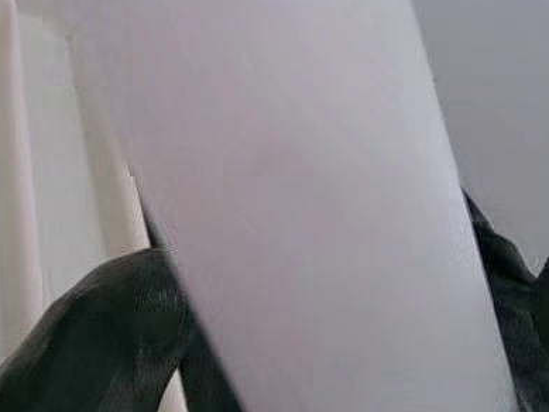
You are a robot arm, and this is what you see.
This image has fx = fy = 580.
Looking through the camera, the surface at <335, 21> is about 6.5 centimetres away.
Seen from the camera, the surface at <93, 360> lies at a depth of 6.5 centimetres.
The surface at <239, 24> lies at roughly 6.3 centimetres from the camera.
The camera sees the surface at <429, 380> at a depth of 6.9 centimetres.
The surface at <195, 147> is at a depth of 6.4 centimetres.
